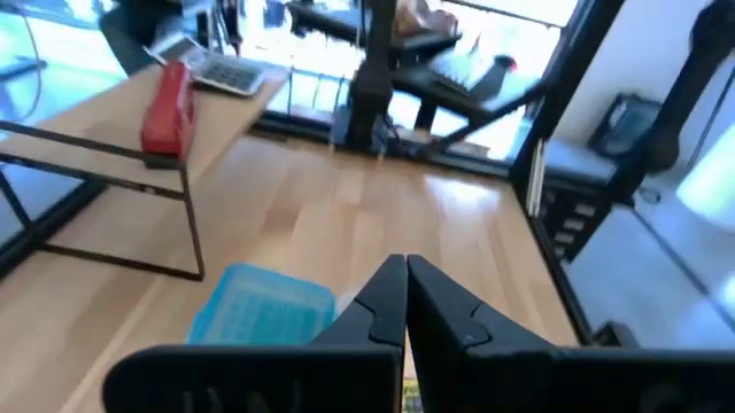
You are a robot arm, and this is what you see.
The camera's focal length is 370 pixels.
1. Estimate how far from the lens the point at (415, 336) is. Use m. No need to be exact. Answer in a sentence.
Its depth is about 0.09 meters.
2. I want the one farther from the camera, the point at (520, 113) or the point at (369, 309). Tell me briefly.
the point at (520, 113)
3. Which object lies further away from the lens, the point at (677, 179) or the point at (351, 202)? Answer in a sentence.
The point at (677, 179) lies farther out.
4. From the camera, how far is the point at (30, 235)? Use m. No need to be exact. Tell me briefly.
Roughly 0.43 meters from the viewpoint.
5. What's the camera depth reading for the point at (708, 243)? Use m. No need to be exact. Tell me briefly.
About 2.63 meters from the camera.
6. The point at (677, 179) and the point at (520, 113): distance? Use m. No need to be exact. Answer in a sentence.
That's roughly 3.24 meters.
